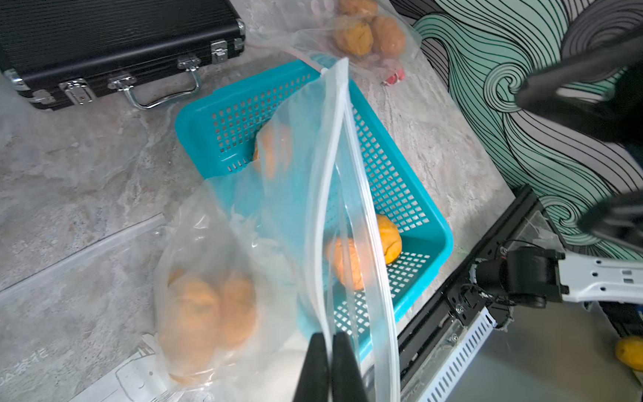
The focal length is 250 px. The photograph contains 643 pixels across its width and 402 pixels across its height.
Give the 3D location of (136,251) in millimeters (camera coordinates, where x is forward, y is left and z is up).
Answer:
(342, 249, -64)

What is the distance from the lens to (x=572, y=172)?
0.56 m

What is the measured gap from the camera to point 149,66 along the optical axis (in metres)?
0.37

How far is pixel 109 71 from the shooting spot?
1.122ft

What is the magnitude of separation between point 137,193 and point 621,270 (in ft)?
2.19

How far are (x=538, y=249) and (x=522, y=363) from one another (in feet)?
0.87

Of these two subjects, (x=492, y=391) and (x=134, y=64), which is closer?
(x=134, y=64)

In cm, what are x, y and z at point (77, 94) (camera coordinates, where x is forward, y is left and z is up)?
(33.5, 32.2, 13.2)

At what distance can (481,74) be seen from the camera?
600 millimetres

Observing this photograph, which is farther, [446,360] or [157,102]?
[446,360]

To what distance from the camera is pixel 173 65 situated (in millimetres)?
392

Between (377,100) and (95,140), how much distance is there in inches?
19.57

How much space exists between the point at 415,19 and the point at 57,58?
0.72m

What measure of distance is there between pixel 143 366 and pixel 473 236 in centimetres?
61.0

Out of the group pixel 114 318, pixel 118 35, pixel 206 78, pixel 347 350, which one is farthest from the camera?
pixel 206 78

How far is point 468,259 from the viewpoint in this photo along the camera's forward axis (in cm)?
51.5

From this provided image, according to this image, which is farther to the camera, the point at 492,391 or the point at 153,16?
the point at 492,391

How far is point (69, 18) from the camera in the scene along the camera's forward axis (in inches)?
12.90

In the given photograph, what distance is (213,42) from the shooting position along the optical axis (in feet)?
1.31

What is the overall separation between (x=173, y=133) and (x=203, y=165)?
137 mm

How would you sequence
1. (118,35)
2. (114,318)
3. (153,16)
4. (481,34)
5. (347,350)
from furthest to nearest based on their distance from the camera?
1. (481,34)
2. (153,16)
3. (118,35)
4. (114,318)
5. (347,350)

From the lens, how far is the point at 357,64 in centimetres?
52.2

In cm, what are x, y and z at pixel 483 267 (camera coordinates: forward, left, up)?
(46.8, -30.8, -11.9)
